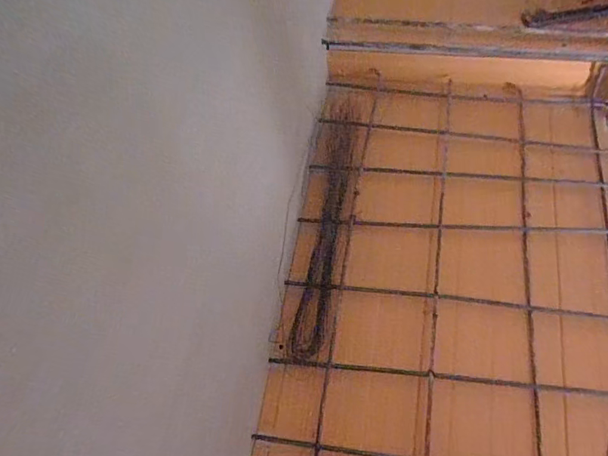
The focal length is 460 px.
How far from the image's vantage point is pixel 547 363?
63.2 centimetres

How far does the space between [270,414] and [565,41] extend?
2.544 feet

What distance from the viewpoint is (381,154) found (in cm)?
80.5

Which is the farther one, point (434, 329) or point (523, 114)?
point (523, 114)

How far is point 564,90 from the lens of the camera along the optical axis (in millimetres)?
833

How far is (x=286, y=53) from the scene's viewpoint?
0.649 metres

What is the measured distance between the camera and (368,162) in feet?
2.627

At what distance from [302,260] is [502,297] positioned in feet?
1.025

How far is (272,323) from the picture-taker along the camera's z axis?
66.8 cm

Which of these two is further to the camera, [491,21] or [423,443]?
[491,21]

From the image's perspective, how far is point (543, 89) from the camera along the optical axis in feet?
2.754

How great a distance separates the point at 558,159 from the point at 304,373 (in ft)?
1.835

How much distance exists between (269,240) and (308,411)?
0.242 metres

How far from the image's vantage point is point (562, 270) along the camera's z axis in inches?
27.33

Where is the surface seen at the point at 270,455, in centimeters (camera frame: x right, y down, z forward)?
(-4.5, 31.1, 63.6)

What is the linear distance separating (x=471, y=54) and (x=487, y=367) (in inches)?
21.01

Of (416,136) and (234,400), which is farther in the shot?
(416,136)

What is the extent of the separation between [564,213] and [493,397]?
0.323 metres

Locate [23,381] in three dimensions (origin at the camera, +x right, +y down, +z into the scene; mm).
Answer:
(-135, 74, 230)

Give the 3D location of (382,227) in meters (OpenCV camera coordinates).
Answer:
(0.129, -0.001, 0.750)

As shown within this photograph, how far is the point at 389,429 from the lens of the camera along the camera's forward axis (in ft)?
2.115

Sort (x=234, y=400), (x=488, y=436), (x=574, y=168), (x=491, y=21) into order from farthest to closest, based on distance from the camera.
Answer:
(x=491, y=21) > (x=574, y=168) > (x=488, y=436) > (x=234, y=400)

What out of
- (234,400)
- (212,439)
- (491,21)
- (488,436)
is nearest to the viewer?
(212,439)
